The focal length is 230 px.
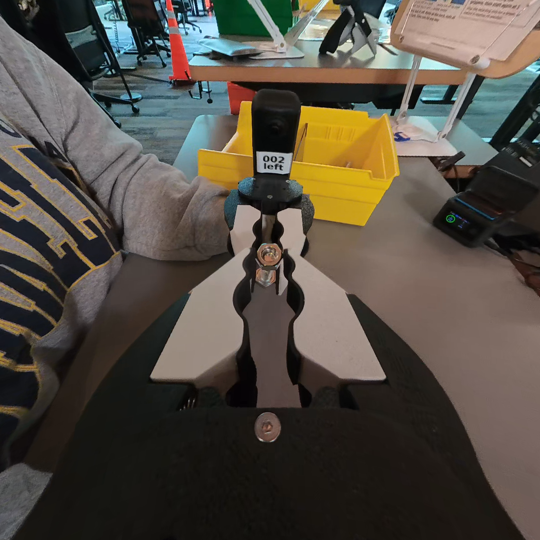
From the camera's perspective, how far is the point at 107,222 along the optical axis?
1.056 feet

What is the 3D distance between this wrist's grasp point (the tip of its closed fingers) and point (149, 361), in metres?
0.101

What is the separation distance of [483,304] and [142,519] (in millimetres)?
400

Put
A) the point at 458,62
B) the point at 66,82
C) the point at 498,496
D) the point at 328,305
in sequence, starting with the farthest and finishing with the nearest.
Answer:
1. the point at 458,62
2. the point at 66,82
3. the point at 498,496
4. the point at 328,305

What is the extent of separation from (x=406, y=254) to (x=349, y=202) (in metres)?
0.120

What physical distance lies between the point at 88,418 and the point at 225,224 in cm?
28.1

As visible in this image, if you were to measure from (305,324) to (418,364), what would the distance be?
0.035m

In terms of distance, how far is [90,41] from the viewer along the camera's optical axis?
1.882 metres

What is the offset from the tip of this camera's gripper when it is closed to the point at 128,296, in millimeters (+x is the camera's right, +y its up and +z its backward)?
(-191, -48, -152)

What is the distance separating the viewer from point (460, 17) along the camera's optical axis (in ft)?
1.391

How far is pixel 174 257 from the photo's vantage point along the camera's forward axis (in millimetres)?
336

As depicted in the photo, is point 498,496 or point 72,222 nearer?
point 498,496

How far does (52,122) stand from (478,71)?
26.85 inches

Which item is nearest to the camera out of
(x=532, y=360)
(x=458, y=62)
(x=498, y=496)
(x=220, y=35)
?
(x=498, y=496)

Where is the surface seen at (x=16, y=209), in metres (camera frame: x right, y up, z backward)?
(-0.247, 0.059, -0.221)

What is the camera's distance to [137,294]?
30.6 cm

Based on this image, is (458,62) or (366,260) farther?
(458,62)

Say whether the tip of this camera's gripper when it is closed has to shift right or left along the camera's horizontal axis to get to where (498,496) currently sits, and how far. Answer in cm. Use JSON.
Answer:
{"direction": "right", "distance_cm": 19.3}

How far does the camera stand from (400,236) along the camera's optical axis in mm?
373

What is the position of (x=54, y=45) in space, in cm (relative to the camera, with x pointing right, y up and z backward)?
(-152.4, 158.7, -160.5)

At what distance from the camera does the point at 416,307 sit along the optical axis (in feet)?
0.970

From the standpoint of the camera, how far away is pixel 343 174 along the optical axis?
31.3cm

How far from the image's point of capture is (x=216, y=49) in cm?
62.0

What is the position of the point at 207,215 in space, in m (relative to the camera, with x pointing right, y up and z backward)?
(-0.087, 0.077, -0.319)

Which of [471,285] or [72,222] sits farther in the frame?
[471,285]

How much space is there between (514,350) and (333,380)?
33.8cm

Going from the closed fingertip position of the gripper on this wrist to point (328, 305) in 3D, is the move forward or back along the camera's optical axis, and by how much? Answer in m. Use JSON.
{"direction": "back", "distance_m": 0.064}
